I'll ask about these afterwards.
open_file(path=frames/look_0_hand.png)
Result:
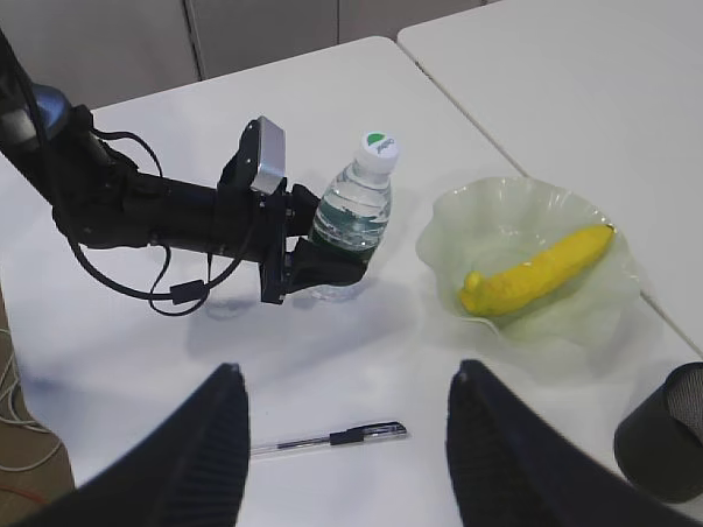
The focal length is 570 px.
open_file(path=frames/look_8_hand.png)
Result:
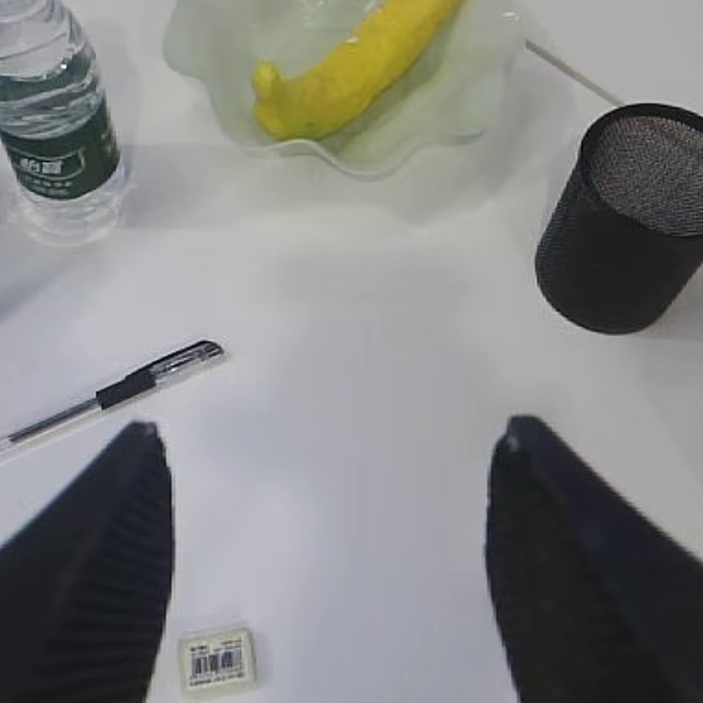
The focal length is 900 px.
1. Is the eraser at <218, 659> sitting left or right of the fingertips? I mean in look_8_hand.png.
left
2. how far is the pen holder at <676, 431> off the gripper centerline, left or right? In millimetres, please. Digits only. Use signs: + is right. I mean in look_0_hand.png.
+247
